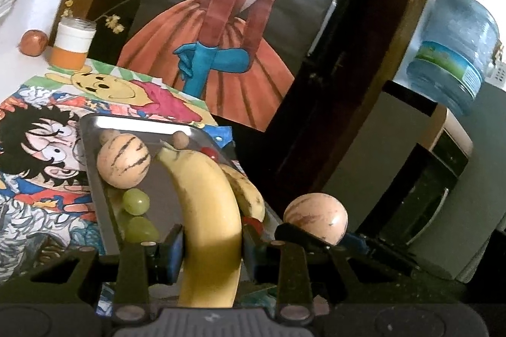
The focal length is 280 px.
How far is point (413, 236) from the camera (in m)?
0.743
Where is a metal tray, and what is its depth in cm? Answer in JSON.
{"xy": [96, 166], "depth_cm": 27.1}
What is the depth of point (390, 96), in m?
0.712
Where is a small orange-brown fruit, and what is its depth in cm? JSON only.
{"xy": [34, 42], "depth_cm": 47.9}
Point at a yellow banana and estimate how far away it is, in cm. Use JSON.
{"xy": [206, 204], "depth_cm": 13.2}
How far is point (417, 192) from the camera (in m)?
0.629
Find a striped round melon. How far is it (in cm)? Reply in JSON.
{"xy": [124, 162], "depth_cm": 25.4}
